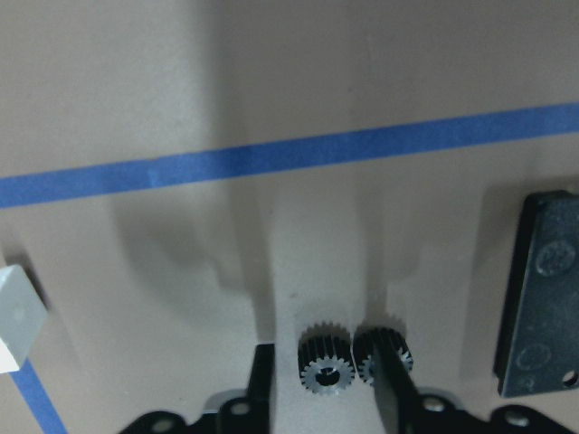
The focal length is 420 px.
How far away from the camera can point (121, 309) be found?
0.15 meters

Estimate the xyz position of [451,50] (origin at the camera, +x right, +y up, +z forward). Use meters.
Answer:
(0.047, 0.049, 0.122)

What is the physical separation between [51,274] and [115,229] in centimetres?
3.0

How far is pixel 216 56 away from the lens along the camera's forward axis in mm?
119

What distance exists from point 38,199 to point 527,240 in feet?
0.53

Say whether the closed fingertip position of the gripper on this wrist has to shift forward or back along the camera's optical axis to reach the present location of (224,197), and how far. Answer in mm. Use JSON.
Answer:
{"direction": "back", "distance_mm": 23}

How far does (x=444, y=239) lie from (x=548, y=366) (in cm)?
7.2

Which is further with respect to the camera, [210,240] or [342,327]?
[342,327]

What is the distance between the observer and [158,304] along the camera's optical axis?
0.503 feet

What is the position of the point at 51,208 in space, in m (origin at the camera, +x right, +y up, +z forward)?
(-0.078, 0.003, 0.135)

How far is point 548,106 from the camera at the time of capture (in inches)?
5.16

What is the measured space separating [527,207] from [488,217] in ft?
0.04

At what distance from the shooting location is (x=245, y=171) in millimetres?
134

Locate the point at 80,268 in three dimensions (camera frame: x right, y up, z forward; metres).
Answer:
(-0.073, -0.017, 0.145)

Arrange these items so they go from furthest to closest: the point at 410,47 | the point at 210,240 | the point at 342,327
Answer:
the point at 342,327 > the point at 210,240 > the point at 410,47

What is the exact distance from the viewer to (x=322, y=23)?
4.60 inches

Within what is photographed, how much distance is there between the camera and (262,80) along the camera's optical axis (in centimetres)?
12.2

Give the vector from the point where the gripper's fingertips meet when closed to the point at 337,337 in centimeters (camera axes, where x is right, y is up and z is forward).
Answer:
(0.6, 1.0, 0.5)

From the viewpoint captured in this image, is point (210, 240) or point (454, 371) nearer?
point (210, 240)

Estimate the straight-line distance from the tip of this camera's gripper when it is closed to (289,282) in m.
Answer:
0.04

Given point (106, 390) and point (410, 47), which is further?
point (106, 390)

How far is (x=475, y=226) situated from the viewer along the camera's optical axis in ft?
0.49

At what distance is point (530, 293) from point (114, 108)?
152mm

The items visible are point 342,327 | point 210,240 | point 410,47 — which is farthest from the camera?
point 342,327

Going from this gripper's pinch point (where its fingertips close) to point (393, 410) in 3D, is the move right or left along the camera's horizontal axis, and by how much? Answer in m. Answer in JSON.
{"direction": "right", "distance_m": 0.018}

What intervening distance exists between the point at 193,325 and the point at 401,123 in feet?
0.34

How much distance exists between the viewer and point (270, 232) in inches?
5.67
